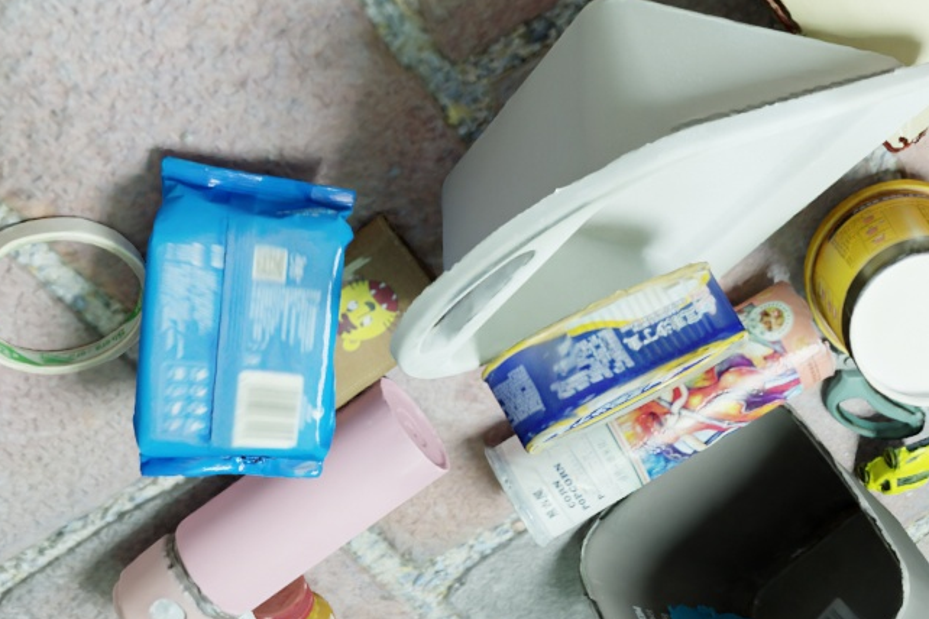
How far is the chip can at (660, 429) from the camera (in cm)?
82.4
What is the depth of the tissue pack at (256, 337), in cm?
63.9
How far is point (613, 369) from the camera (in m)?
0.674
